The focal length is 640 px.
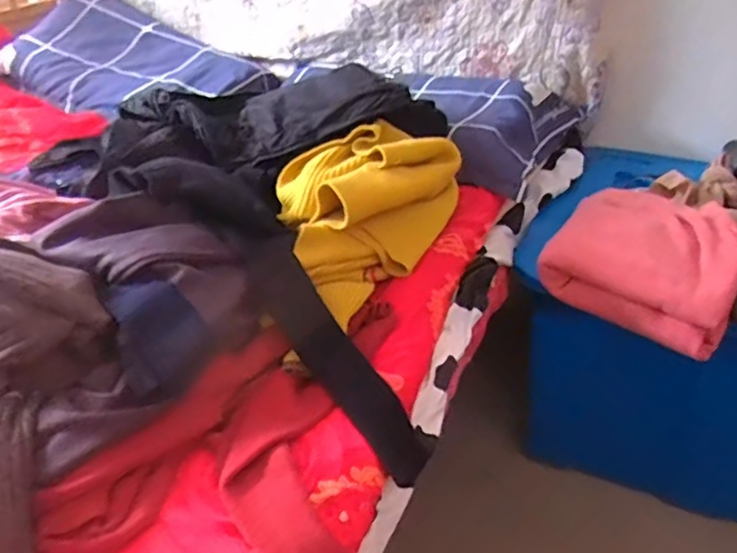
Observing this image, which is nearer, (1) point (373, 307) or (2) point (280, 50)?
(1) point (373, 307)

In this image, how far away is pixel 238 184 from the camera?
0.865m

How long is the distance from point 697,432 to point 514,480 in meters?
0.334

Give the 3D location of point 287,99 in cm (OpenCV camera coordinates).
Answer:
(-12.5, -27.5, 99.7)

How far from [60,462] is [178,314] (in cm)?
17.7

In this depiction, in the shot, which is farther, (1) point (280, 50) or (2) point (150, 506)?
(1) point (280, 50)

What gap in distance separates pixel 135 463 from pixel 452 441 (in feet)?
2.381

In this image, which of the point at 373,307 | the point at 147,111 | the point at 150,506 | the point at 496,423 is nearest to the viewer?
the point at 150,506

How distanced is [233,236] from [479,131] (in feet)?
1.590

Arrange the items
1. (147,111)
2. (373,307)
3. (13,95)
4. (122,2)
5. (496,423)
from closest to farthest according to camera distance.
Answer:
(373,307), (147,111), (496,423), (13,95), (122,2)

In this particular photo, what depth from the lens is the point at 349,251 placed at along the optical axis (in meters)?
0.840

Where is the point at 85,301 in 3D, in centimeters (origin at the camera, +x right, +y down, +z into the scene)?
(-29.7, 2.6, 68.3)

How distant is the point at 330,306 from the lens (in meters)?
0.805

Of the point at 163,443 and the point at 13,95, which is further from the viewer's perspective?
the point at 13,95

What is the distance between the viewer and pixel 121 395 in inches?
24.89

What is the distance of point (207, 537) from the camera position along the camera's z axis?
574mm

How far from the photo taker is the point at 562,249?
89.8cm

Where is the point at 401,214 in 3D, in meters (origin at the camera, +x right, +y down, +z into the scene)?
(0.047, -0.088, 0.892)

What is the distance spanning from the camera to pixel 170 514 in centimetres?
59.1

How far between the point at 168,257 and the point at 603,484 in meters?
0.896

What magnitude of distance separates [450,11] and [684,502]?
105.0 centimetres

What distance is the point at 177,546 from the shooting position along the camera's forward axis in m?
0.566

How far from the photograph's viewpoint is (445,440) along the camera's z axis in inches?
48.06
